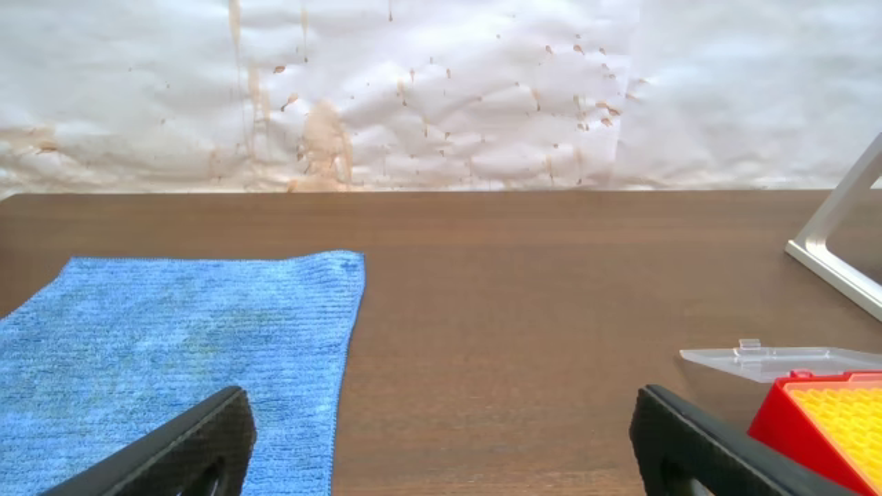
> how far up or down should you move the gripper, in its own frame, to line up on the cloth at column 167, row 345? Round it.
down: 14 centimeters
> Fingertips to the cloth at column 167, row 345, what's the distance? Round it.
approximately 32 centimeters
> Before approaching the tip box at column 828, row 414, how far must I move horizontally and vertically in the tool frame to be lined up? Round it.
right: 20 centimeters and down: 11 centimeters
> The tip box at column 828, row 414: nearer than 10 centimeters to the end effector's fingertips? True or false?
false
